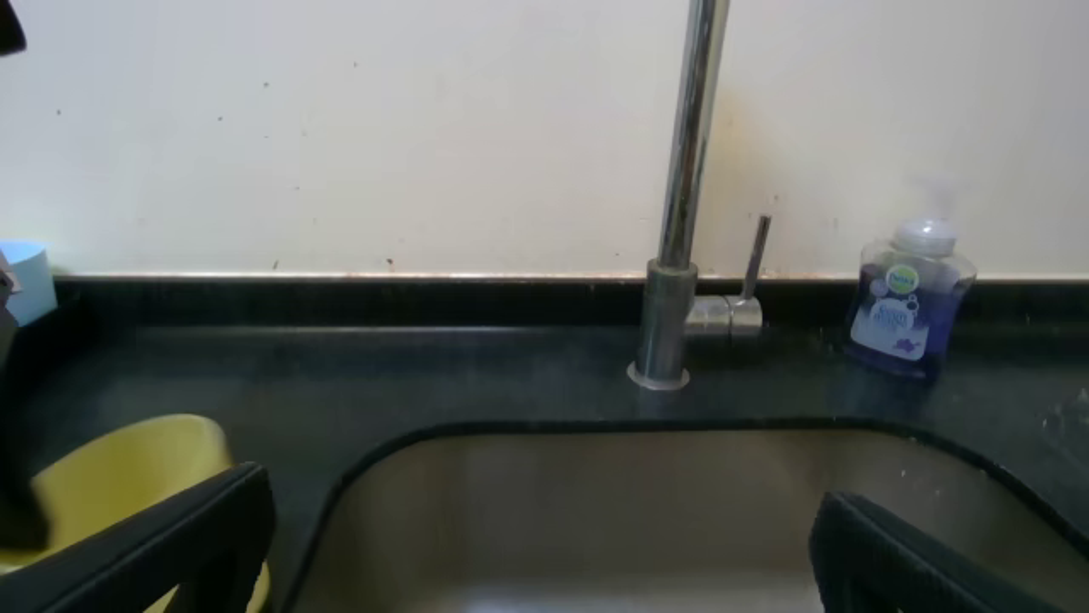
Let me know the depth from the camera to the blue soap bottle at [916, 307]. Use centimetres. 43 centimetres
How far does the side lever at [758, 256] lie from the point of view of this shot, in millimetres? 425 millimetres
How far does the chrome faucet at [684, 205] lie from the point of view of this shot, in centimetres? 38 centimetres
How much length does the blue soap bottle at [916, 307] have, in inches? 5 inches
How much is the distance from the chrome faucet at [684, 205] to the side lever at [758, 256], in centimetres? 9 centimetres
